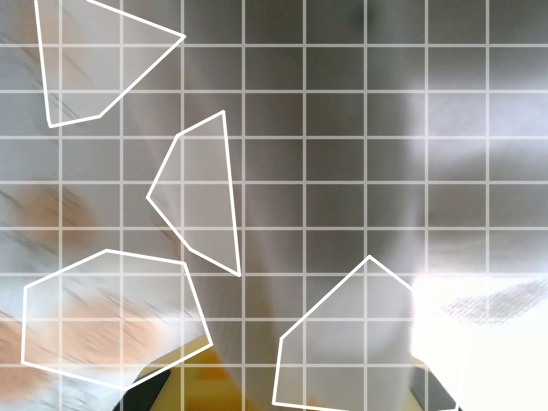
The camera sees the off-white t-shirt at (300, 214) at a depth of 7 cm.
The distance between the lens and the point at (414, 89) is 7 cm.
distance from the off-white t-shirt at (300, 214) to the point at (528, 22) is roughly 6 cm
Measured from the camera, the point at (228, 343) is 7 cm away.
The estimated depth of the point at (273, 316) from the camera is 8 cm.
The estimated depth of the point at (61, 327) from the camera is 10 cm.
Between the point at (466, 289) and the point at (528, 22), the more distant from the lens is the point at (466, 289).
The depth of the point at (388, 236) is 8 cm.
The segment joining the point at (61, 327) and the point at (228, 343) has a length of 6 cm.
